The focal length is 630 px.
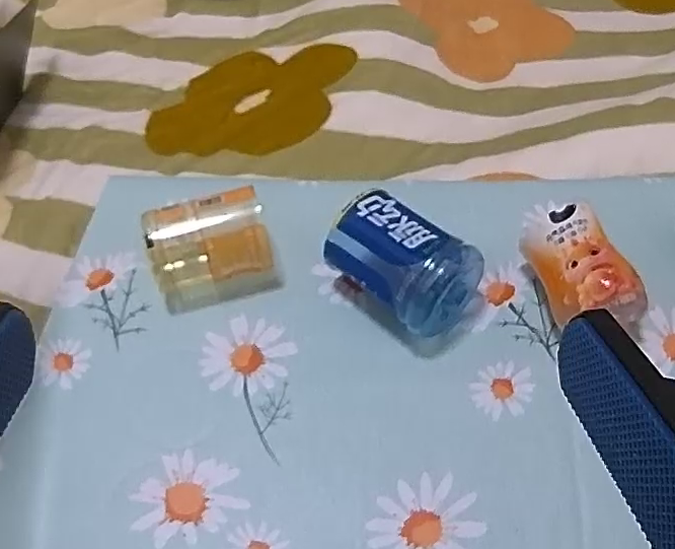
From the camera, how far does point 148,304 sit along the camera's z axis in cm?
42.7

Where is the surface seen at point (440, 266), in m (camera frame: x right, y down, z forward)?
(0.060, -0.004, 0.367)

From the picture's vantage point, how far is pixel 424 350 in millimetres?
402

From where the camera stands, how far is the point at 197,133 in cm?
81.4

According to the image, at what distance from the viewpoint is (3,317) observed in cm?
10.0

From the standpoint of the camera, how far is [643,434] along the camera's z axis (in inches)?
3.53

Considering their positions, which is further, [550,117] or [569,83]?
[569,83]

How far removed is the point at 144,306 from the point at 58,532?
17.1cm

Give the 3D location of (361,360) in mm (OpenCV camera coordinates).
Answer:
(15, 56, 399)

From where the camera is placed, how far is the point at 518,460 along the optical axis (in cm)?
35.2

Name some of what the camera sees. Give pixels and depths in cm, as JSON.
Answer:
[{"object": "flowered quilt", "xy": [304, 38], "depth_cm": 90.7}, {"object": "orange cup", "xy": [584, 277], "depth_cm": 36.0}, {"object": "yellow cup", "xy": [212, 259], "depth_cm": 40.3}, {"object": "blue cup", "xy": [402, 262], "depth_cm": 37.3}]

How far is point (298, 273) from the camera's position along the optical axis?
0.442m

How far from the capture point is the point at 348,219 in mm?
394

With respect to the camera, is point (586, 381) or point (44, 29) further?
point (44, 29)

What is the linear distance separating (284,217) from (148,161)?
382mm

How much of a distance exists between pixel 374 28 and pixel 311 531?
2.442ft

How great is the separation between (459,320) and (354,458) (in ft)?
0.386

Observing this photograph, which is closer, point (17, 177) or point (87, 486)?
point (87, 486)
